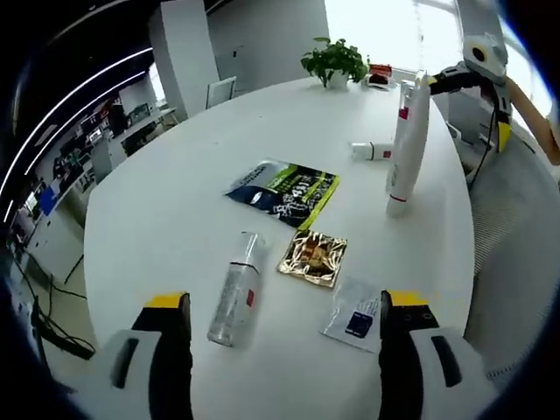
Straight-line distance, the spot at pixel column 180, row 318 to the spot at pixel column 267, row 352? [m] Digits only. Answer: 0.109
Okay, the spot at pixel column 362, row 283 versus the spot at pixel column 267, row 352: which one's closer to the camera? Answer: spot at pixel column 267, row 352
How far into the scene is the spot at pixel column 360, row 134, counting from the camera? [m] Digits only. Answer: 0.397
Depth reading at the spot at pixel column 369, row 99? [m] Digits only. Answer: 0.665
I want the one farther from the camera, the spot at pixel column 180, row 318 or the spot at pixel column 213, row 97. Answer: spot at pixel column 213, row 97
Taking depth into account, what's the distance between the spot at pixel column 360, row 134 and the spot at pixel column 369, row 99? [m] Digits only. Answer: 0.460
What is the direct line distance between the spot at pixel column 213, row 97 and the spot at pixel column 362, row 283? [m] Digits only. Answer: 1.261
